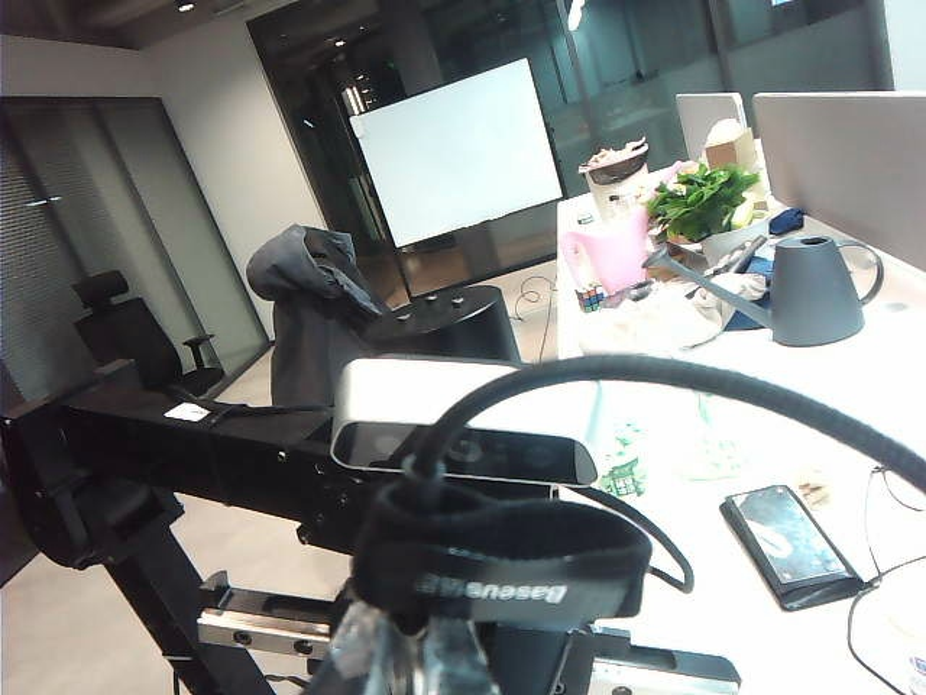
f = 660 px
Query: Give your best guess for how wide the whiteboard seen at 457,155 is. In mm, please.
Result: ~1197 millimeters
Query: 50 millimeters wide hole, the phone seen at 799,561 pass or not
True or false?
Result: false
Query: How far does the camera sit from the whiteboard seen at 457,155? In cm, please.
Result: ~434 centimeters
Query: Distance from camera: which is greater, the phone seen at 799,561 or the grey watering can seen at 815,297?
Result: the grey watering can
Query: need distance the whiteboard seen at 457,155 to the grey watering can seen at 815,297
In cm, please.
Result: ~348 centimeters
